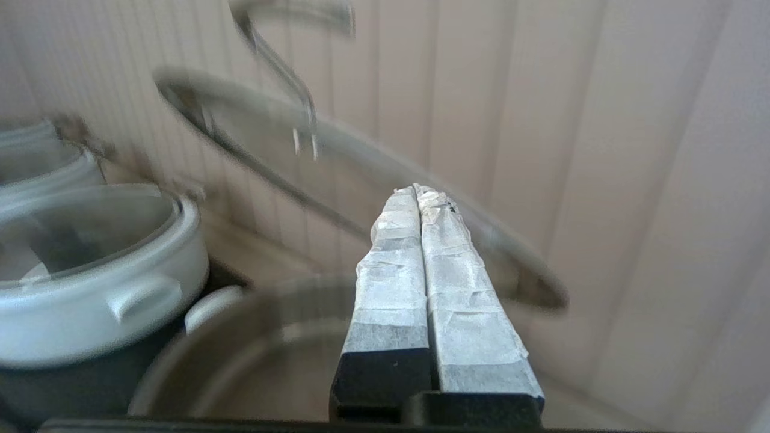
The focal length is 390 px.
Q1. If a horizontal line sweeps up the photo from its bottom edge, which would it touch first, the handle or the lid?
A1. the handle

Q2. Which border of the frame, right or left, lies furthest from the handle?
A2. right

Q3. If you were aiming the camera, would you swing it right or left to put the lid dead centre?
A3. left

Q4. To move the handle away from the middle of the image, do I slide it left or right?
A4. left

